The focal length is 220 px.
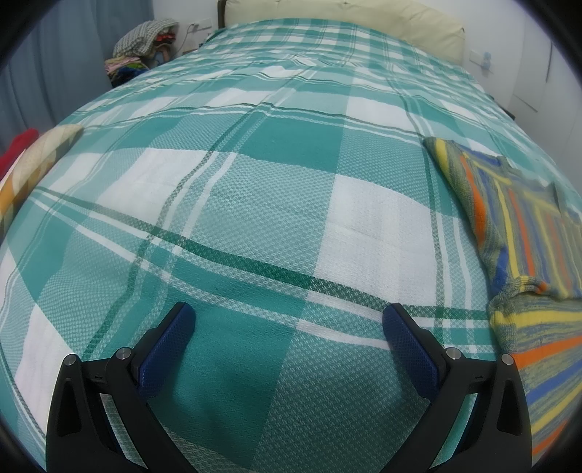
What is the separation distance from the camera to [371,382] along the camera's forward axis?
0.247 feet

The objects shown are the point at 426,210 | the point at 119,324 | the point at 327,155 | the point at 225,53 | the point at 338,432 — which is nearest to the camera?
the point at 338,432

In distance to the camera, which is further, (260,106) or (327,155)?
(260,106)

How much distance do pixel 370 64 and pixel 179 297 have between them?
0.861 metres

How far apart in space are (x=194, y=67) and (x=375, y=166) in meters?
0.732

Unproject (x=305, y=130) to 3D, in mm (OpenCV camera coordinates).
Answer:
(14, -90, 167)

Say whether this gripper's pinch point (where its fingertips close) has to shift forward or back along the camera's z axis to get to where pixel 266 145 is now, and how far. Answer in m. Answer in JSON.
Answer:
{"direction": "forward", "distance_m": 0.024}

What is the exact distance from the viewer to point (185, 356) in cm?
8.0

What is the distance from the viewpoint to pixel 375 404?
0.069 m

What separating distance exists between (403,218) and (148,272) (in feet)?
0.463

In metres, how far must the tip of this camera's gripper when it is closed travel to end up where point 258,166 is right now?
0.086

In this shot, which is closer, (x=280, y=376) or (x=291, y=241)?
(x=280, y=376)

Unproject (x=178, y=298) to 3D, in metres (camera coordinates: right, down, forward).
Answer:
(-0.052, 0.027, 0.096)

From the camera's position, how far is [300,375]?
78mm

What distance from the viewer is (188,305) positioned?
90 mm

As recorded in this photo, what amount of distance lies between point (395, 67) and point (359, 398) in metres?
0.979

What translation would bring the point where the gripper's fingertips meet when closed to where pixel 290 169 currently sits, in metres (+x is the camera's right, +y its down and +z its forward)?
(0.002, -0.080, 0.007)

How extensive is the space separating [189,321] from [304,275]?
0.056 metres

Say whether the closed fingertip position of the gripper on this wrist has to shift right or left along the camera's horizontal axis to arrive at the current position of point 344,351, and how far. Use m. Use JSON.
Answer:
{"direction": "right", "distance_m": 0.024}

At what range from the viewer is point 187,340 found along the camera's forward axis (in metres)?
0.084

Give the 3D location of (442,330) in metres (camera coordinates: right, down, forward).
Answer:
(0.076, 0.044, 0.086)

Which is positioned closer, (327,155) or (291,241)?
(291,241)

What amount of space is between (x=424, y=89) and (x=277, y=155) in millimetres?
456

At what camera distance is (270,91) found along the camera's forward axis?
0.236m

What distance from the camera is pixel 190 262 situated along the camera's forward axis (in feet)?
0.339

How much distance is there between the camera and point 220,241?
4.20 inches

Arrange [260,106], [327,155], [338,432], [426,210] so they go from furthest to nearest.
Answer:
[260,106] > [327,155] > [426,210] > [338,432]
